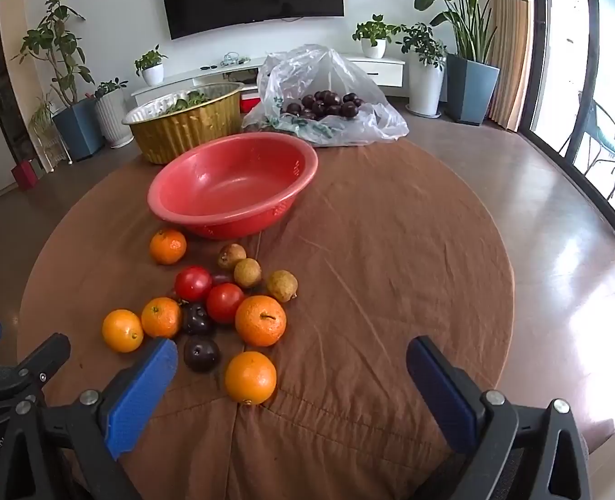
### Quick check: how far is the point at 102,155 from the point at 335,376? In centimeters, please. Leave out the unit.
260.4

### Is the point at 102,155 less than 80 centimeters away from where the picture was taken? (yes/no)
No.

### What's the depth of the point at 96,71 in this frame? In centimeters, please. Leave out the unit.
147.4

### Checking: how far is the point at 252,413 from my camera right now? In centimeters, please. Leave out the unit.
16.7

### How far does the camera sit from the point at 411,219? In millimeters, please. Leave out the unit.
308

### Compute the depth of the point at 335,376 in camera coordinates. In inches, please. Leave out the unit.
7.4

